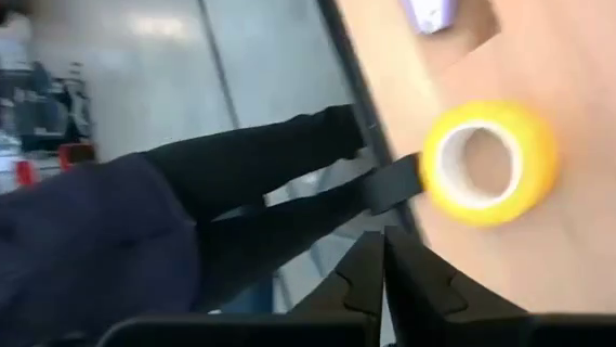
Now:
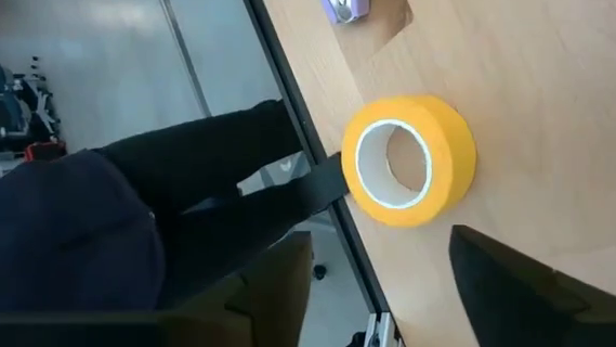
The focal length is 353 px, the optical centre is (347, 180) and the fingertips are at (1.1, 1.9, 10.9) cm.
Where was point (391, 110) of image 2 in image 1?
[478, 113]
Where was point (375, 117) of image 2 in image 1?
[460, 120]
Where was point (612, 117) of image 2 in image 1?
out of view
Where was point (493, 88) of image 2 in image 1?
[582, 96]
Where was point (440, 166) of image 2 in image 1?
[530, 167]
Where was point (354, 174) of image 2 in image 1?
[434, 172]
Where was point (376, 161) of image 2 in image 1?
[456, 162]
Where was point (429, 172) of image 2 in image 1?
[516, 174]
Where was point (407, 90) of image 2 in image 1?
[491, 96]
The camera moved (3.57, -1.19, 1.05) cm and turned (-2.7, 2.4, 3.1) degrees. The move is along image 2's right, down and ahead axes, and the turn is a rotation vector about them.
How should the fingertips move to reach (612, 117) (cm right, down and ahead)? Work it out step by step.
In image 1: out of view, so can't triangulate
Estimated depth ≈ 12.5 cm
Right of the camera = (x - centre x) · depth / focal length = (612 - 347) · 12.5 / 353 = 9.4 cm
Down from the camera = (y - centre y) · depth / focal length = (117 - 180) · 12.5 / 353 = -2.2 cm
From the fingertips = (right, down, depth) - fingertips = (9.4, -2.2, 12.5) - (1.1, 1.9, 10.9) = (8.3, -4.1, 1.6) cm
Between the fingers? no
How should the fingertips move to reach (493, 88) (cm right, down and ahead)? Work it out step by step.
In image 1: (582, 96)
Lens distortion: small
Corrected for the turn = (582, 96) rotated by (2.7, -2.4, -3.1) degrees = (559, 69)
Shift in x = 559 - 493 = 66 px
Pixels from centre = 559 - 347 = 212 px
Depth = (focal length · move right - pixels from centre · move ahead) / shift = (353 · 3.57 - 212 · 1.05) / 66 = (1260.21 - 222.6) / 66 = 1037.61 / 66 = 15.7 cm
Right of the camera = (x - centre x) · depth / focal length = (493 - 347) · 15.7 / 353 = 6.5 cm
Down from the camera = (y - centre y) · depth / focal length = (88 - 180) · 15.7 / 353 = -4.1 cm
From the fingertips = (right, down, depth) - fingertips = (6.5, -4.1, 15.7) - (1.1, 1.9, 10.9) = (5.4, -6.0, 4.8) cm
Between the fingers? no
